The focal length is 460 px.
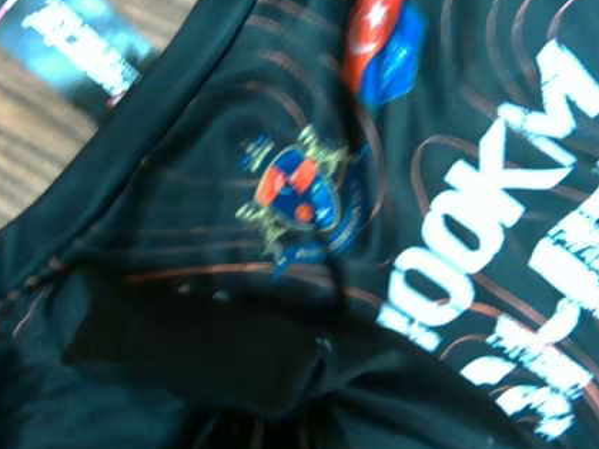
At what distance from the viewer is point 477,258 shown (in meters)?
0.168

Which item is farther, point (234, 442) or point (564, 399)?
point (564, 399)

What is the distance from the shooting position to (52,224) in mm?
139

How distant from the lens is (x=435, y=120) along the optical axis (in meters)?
0.160

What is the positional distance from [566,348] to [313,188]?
0.382 feet

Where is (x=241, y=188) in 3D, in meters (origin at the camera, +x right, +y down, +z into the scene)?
(-0.019, -0.012, 0.152)

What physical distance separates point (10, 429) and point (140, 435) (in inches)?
1.60

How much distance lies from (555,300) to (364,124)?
9.8cm

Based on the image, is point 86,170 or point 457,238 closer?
point 86,170

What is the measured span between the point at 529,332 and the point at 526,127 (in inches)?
2.97

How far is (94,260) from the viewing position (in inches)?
5.74

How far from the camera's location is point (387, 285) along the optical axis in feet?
0.533

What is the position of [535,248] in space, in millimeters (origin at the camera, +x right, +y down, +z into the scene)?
(86, 9, 171)

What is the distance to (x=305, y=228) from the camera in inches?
6.12

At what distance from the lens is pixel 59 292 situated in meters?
0.140

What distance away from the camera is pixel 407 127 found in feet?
0.519

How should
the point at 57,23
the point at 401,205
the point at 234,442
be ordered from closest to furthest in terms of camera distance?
1. the point at 234,442
2. the point at 57,23
3. the point at 401,205

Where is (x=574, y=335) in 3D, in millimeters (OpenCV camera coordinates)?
(104, 42, 178)

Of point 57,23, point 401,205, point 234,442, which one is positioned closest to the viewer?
point 234,442

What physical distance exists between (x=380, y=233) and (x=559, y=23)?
9.7 cm

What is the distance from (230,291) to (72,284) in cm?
4.9

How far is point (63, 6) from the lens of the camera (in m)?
0.134

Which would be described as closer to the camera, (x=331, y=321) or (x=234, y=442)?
(x=234, y=442)
